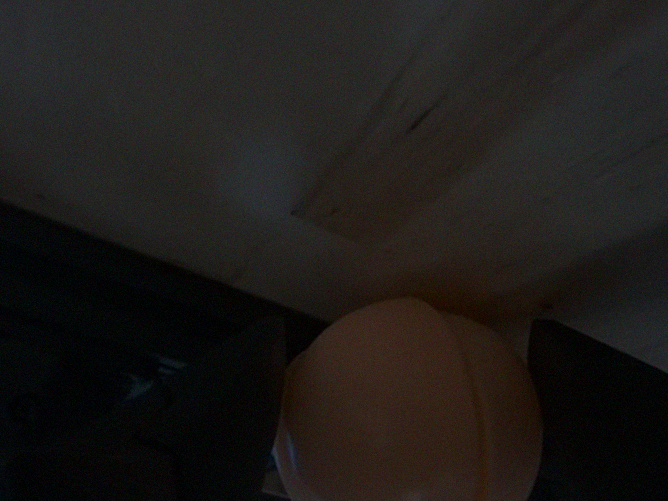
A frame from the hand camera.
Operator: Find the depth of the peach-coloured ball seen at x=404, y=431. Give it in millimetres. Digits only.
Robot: 95
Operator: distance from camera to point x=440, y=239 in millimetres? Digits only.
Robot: 96
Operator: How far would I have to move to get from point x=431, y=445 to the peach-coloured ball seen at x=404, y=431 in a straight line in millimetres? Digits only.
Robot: 5
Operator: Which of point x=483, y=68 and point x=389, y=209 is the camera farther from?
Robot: point x=389, y=209
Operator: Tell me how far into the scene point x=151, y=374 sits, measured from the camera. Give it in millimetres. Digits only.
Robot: 139
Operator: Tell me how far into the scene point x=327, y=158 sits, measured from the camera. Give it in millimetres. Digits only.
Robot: 84
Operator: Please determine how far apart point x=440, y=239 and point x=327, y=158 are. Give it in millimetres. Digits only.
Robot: 27
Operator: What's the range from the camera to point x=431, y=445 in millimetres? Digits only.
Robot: 94
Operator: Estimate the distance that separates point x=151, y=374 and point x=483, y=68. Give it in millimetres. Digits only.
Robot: 114
